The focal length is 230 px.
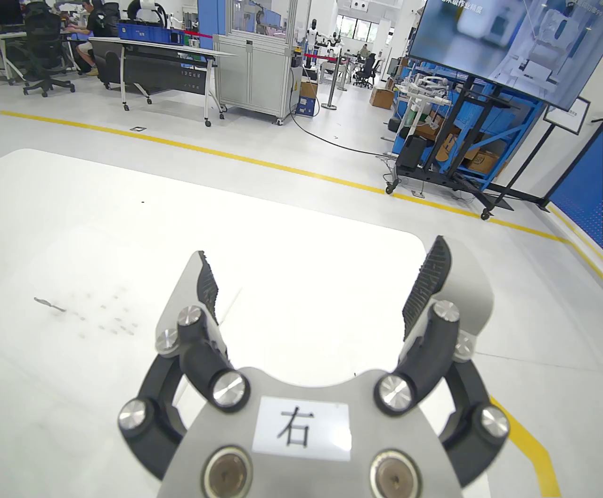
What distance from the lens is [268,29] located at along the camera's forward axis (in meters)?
2.61

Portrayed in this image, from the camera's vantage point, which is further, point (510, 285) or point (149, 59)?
point (149, 59)

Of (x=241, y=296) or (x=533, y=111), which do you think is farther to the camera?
(x=533, y=111)

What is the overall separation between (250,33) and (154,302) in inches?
132.22

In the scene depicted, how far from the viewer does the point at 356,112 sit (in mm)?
4380

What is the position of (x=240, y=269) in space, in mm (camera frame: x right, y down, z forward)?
(-103, 51, 355)

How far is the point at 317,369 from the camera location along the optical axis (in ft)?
0.89

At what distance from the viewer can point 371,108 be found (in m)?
4.87

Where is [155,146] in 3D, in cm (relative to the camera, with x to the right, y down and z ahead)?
(-148.9, -88.9, 211.5)

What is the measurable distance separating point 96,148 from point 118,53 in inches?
80.82

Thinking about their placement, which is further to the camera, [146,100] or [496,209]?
[146,100]

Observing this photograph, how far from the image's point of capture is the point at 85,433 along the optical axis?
0.18 m

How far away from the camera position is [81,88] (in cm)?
309.8

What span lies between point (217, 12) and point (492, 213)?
7480mm

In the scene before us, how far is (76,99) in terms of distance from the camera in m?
2.77

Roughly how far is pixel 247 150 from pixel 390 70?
5724 mm

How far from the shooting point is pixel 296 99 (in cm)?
348.2
